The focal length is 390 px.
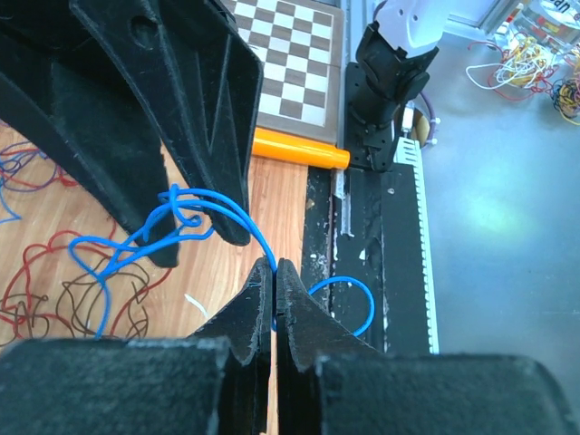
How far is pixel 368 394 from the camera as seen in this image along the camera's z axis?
32mm

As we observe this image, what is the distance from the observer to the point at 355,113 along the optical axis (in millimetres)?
561

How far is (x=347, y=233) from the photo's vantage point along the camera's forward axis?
495mm

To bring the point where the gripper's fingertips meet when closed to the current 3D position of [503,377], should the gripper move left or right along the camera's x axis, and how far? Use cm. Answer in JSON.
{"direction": "right", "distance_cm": 2.4}

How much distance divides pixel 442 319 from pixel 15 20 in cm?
47.7

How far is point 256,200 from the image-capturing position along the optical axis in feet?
1.596

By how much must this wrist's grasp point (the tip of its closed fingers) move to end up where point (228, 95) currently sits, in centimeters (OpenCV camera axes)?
(-1.9, -6.9, 1.1)

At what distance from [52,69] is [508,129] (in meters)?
0.691

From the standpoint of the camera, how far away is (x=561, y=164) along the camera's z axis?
25.50 inches

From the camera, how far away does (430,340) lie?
17.82 inches

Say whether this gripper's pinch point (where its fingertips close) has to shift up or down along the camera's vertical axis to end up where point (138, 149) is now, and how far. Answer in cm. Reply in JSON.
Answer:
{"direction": "up", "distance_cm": 4.7}

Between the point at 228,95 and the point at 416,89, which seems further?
the point at 416,89

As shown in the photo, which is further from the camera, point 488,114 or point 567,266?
point 488,114

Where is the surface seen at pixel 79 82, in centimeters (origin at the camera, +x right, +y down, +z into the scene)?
(-8.0, -5.1, 14.5)

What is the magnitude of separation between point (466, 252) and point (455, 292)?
0.204ft

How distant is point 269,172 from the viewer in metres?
0.510

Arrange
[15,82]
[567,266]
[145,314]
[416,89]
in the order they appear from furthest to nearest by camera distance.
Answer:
[567,266], [416,89], [145,314], [15,82]

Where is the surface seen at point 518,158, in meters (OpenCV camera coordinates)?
(0.363, -0.094, 0.630)

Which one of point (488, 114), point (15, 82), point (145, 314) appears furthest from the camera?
point (488, 114)

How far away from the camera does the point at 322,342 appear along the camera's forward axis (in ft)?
0.246

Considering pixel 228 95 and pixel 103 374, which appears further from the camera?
pixel 228 95

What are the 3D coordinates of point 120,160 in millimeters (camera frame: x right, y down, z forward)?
(-66, -22, 151)

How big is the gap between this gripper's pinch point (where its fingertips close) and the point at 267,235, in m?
0.321

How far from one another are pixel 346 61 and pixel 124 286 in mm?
462

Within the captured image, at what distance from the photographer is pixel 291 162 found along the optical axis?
0.521 meters

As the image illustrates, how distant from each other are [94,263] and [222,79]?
12.98 inches

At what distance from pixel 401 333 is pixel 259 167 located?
10.48 inches
